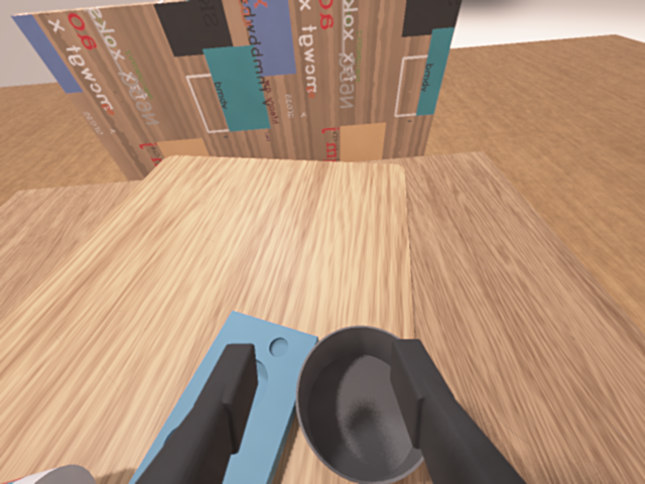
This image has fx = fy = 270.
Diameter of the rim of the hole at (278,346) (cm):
1.4
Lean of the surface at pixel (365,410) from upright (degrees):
90
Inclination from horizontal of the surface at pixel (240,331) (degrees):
0
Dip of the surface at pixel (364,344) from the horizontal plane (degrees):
89
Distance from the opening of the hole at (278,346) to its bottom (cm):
0.3
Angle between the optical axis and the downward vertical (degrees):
42
